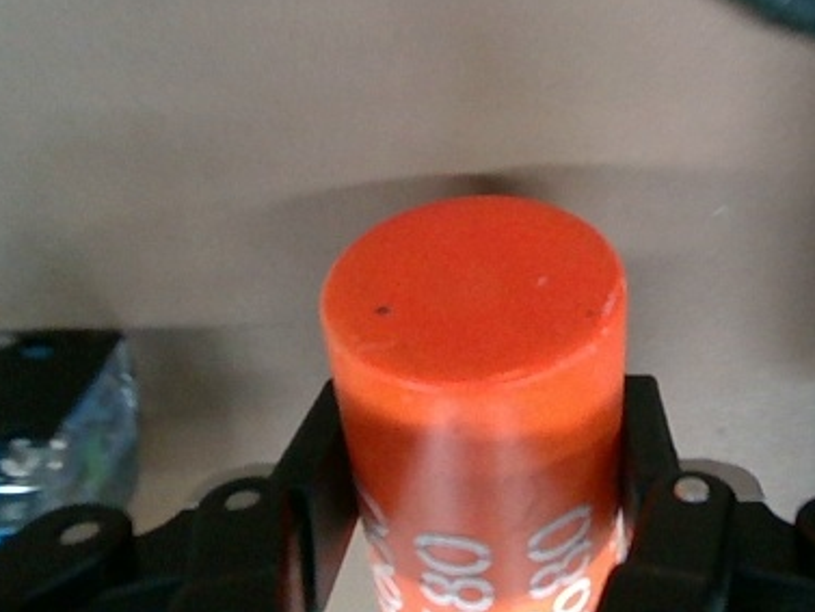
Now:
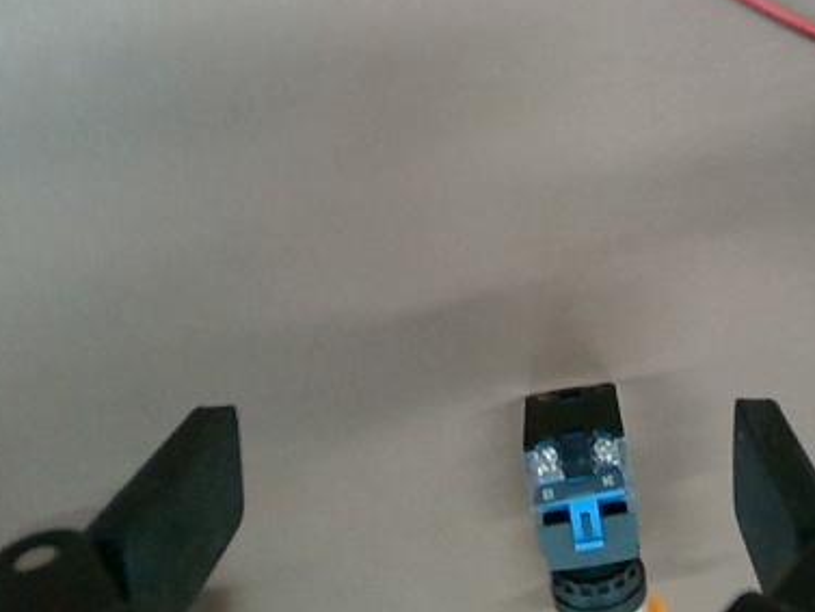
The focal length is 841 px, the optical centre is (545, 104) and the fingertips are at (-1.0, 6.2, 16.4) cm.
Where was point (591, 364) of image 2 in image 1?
[88, 298]
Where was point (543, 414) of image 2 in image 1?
out of view
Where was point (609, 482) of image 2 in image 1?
[12, 515]
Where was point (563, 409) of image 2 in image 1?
[1, 371]
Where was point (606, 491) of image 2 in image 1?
[4, 527]
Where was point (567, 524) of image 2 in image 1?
out of view
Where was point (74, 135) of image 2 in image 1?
out of view
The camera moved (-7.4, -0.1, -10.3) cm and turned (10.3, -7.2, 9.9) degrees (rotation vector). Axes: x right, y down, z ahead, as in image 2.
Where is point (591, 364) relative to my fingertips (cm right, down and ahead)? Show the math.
Same point in image 1: (88, 298)
Lens distortion: small
Without the rotation = (88, 298) rotated by (-10.3, 7.2, -9.9) degrees = (244, 519)
Parallax in x = 244 - 591 = -347 px
Pixels from centre = 244 - 545 = -301 px
Depth = (focal length * move right - pixels from centre * move ahead) / parallax = (841 * (-7.4) - (-301) * (-10.3)) / (-347) = (-6223.4 - 3100.3) / (-347) = -9323.7 / (-347) = 26.9 cm
Right of the camera = (x - centre x) * depth / focal length = (591 - 545) * 26.9 / 841 = 1.5 cm
Down from the camera = (y - centre y) * depth / focal length = (364 - 104) * 26.9 / 841 = 8.3 cm
Offset = (right, down, depth) - fingertips = (1.5, 8.3, 26.9) - (-1.0, 6.2, 16.4) = (2.5, 2.1, 10.5) cm
If I closed now, would that point be between the fingertips? no
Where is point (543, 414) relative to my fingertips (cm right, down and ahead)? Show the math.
Same point in image 1: out of view, so can't triangulate
Depth by eye: about 25.3 cm
Right of the camera = (x - centre x) * depth / focal length = (543 - 545) * 25.3 / 841 = -0.1 cm
Down from the camera = (y - centre y) * depth / focal length = (414 - 104) * 25.3 / 841 = 9.3 cm
Offset = (right, down, depth) - fingertips = (-0.1, 9.3, 25.3) - (-1.0, 6.2, 16.4) = (0.9, 3.1, 8.9) cm
If I closed now, would that point be between the fingertips? no
